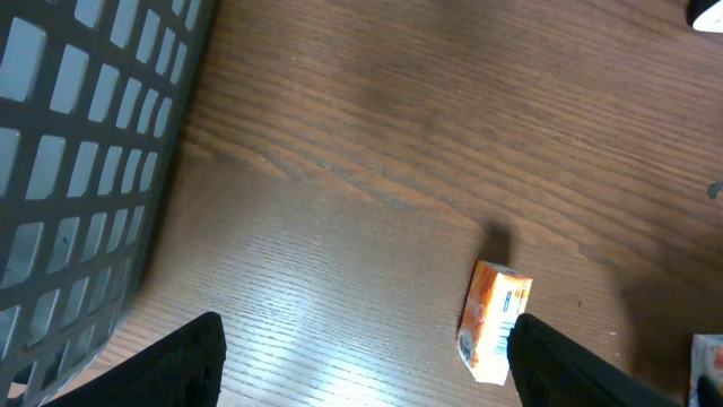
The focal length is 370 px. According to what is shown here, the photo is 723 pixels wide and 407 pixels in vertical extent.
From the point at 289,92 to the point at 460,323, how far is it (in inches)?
9.05

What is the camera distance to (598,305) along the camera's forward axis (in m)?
0.298

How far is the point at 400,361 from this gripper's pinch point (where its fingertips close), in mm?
225

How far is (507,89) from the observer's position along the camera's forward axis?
291 mm

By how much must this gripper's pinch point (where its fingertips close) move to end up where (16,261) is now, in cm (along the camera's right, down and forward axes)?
(-13.8, -1.1, 4.9)

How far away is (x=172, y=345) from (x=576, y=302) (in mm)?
313

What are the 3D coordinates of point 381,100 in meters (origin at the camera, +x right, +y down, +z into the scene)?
(0.013, -0.082, 0.290)

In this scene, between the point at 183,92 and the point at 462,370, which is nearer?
the point at 183,92

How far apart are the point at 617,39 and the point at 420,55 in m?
0.160

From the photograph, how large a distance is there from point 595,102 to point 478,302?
0.614 ft

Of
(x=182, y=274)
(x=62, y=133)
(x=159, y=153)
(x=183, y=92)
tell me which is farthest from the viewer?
(x=182, y=274)

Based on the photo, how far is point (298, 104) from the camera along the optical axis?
0.289 meters

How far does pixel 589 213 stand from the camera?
0.296 metres

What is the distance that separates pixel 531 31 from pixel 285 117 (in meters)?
0.208

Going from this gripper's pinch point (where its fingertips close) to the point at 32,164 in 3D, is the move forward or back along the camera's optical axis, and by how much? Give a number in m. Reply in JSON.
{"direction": "forward", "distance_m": 0.043}

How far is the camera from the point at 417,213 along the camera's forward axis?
293mm

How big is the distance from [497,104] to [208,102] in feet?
0.751

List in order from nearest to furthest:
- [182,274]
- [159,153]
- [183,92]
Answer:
[159,153], [183,92], [182,274]

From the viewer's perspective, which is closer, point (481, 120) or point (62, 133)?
point (62, 133)

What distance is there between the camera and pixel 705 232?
0.298 metres

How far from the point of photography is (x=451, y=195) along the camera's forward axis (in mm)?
293

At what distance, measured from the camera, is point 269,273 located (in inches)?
11.53

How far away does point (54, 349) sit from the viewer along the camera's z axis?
0.190 m

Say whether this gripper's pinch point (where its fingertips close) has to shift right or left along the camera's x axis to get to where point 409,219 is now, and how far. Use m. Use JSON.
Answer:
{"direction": "right", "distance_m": 0.037}

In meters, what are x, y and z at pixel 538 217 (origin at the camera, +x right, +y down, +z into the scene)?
(0.140, 0.011, 0.295)

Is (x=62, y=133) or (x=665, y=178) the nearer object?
(x=62, y=133)

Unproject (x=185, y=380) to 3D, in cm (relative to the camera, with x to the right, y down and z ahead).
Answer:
(-3.8, 3.7, 7.7)
